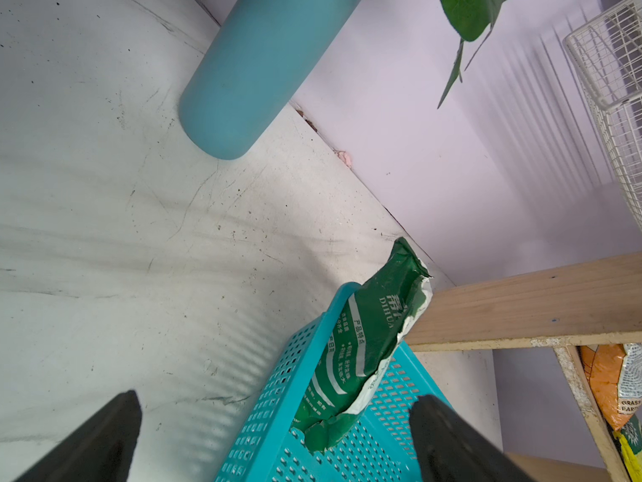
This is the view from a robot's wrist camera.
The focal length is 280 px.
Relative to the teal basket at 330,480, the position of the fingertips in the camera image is higher.
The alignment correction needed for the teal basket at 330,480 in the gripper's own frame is 6 cm right and 29 cm down.
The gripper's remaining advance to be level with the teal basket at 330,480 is 12 cm.
